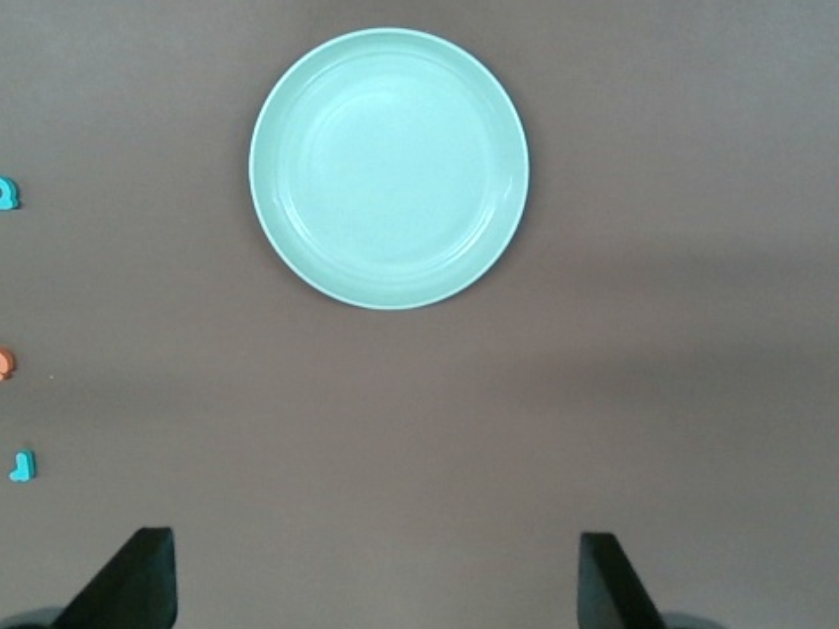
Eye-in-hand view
(1) Tell me how far into the scene the green plate at pixel (390, 167) sits, measured from the camera.
Solution: 20.0 inches.
(2) Before the grasp: does the green plate at pixel (390, 167) fit within a 17 inches grip aperture? (Y/N)
Solution: Y.
